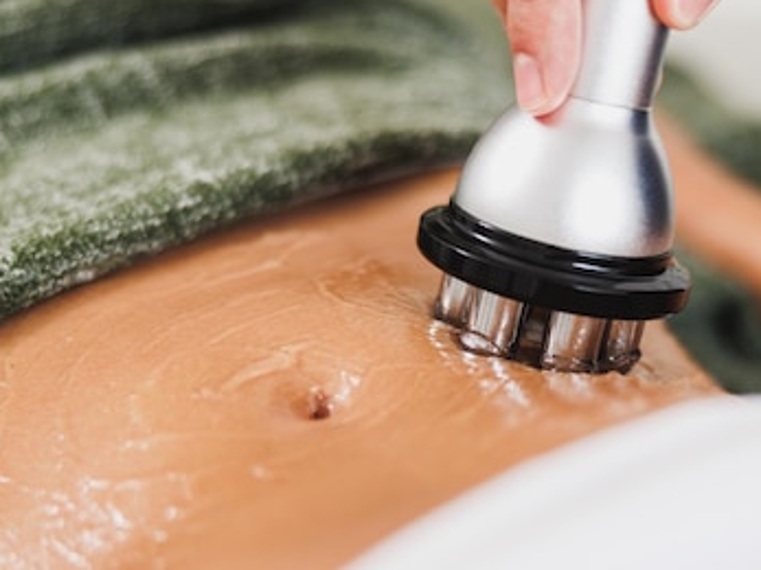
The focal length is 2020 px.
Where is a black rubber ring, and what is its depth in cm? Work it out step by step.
Pixel: (551, 270)
Edges: (417, 237), (687, 301)
Apparent size = √((687 − 417)² + (301 − 237)²) = 277 px
Actual size ≈ 7.5 cm
Depth = focal length × actual size ÷ apparent size = 2020 × 7.5 ÷ 277 = 54.7 cm
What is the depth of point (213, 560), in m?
0.530
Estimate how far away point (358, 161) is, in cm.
67.4
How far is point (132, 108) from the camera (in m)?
0.731
